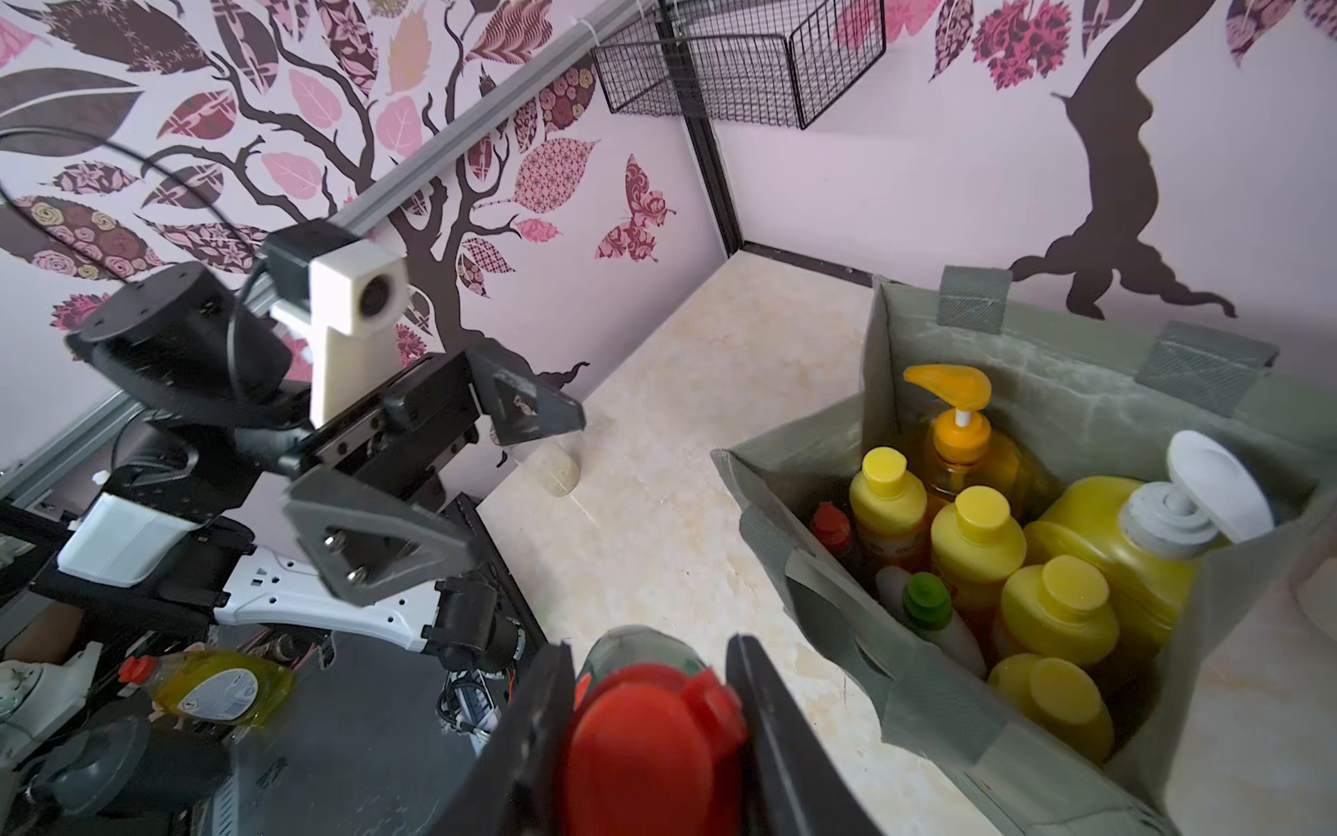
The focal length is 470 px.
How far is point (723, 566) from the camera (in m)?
0.594
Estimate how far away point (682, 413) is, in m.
0.773
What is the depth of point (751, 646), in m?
0.080
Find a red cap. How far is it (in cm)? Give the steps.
Location: (652, 776)
Opposite edges: (566, 750), (737, 750)
Span in pixels = 737 - 566 = 171 px
Physical span ~ 2.5 cm
Distance from the camera = focal length * physical span / span in pixels = 470 * 2.5 / 171 = 6.9 cm
